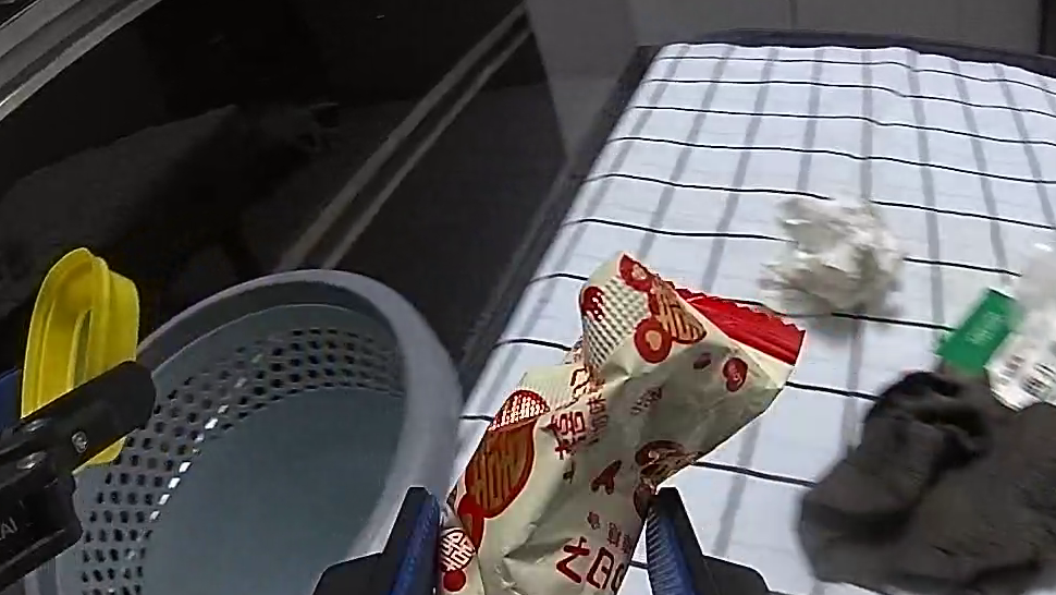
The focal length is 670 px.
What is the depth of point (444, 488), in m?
0.27
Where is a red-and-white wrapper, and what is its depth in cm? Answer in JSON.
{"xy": [666, 374], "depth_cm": 9.9}
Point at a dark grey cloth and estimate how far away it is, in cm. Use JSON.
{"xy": [969, 501], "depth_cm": 18.7}
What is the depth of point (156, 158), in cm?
40.6
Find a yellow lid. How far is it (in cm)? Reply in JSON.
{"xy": [61, 339], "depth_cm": 19.9}
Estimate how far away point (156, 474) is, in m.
0.40
